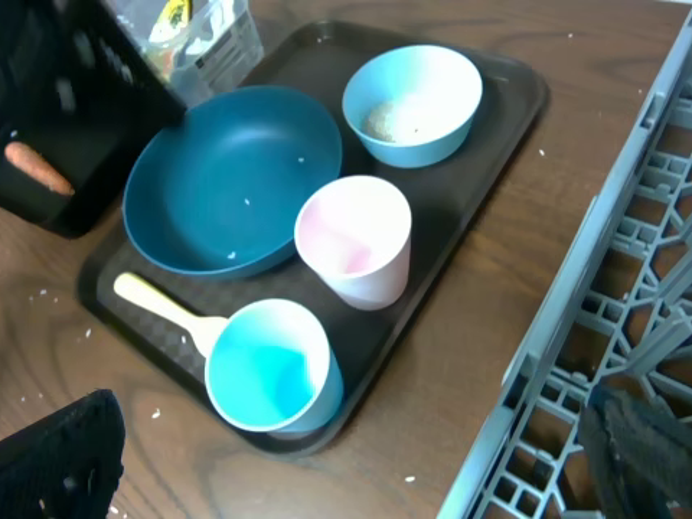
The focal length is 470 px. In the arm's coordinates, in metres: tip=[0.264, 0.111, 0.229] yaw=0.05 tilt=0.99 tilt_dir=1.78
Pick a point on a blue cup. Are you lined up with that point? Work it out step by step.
Blue cup: at (276, 387)
Spot straight below the gripper: (432, 504)
Error right in the image ~ -0.102 m
Error up in the image ~ 0.075 m
Image right, in the arm's axes = (cos(yaw), sin(yaw)) = (cos(0.05), sin(0.05)) = (0.999, 0.050)
Image up, in the arm's axes = (-sin(yaw), cos(yaw)) = (-0.050, 0.999)
Move = error right * image right + error up * image up = -0.102 * (0.999, 0.050) + 0.075 * (-0.050, 0.999) = (-0.106, 0.070) m
New position = tip + move = (0.264, 0.111) + (-0.106, 0.070) = (0.158, 0.181) m
Length of the move = sqrt((-0.106)**2 + 0.070**2) = 0.127 m
Lined up (within 0.02 m)? 0.127 >= 0.02, so no
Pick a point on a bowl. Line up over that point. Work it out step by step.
Bowl: at (413, 92)
Spot straight below the gripper: (432, 504)
Error right in the image ~ 0.015 m, after correcting for the viewing angle (in raw pixels, the point is left of the landing spot)
Error up in the image ~ 0.345 m
Image right, in the arm's axes = (cos(yaw), sin(yaw)) = (cos(0.05), sin(0.05)) = (0.999, 0.050)
Image up, in the arm's axes = (-sin(yaw), cos(yaw)) = (-0.050, 0.999)
Move = error right * image right + error up * image up = 0.015 * (0.999, 0.050) + 0.345 * (-0.050, 0.999) = (-0.002, 0.345) m
New position = tip + move = (0.264, 0.111) + (-0.002, 0.345) = (0.262, 0.456) m
Length of the move = sqrt((-0.002)**2 + 0.345**2) = 0.345 m
Lined up before the move (within 0.02 m)? 0.345 >= 0.02, so no
